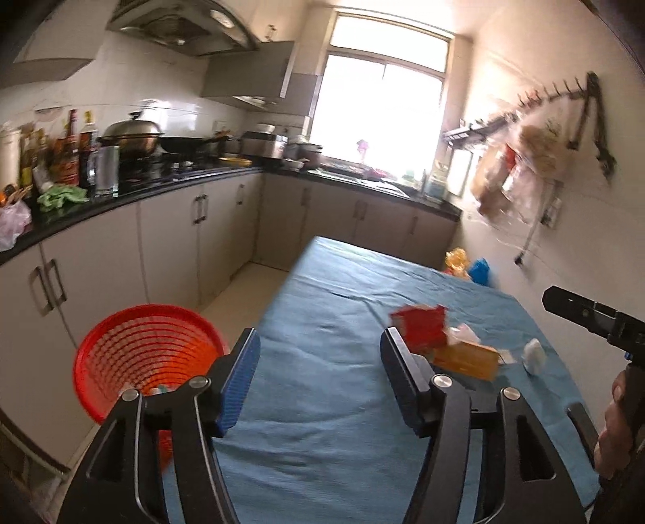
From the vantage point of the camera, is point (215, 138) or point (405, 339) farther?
point (215, 138)

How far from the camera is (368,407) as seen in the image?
0.246 meters

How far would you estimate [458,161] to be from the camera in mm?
1635

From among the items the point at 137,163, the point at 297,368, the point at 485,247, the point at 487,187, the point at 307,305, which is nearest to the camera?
the point at 297,368

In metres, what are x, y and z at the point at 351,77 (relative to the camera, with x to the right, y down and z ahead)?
(0.286, -1.779, 1.809)

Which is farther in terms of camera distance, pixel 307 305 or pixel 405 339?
pixel 307 305

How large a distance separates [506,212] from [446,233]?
2.165 feet

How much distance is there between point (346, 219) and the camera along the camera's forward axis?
171.5 cm

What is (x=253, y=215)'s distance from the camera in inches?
67.69

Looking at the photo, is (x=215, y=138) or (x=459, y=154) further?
(x=459, y=154)

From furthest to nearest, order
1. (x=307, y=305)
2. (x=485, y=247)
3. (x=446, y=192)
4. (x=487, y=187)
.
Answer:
(x=446, y=192)
(x=485, y=247)
(x=487, y=187)
(x=307, y=305)

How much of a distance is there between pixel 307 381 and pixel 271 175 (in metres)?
1.669

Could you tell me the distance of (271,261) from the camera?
1.964m

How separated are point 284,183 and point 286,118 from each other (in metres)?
0.831

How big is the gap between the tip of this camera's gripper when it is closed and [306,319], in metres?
0.241

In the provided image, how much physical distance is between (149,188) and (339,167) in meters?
1.719

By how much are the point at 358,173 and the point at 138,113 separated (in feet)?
5.723

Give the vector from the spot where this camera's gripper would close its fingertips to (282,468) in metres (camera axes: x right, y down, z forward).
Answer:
(-0.034, 0.142, 0.033)

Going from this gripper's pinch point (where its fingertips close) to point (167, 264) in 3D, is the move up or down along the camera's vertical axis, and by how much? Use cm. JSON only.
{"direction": "up", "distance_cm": 4.9}

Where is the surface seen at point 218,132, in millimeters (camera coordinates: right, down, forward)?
(-821, -1080, 1653)

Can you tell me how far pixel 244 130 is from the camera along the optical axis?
208.2 centimetres

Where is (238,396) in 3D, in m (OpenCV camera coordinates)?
(-0.030, 0.047, 0.078)

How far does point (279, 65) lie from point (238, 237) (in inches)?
45.80

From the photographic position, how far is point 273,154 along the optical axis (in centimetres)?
166.2

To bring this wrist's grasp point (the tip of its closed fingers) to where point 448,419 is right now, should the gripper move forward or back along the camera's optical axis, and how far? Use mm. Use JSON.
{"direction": "back", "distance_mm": 77}

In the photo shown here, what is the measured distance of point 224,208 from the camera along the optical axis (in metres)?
1.284

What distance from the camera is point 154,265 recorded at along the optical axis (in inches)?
32.28
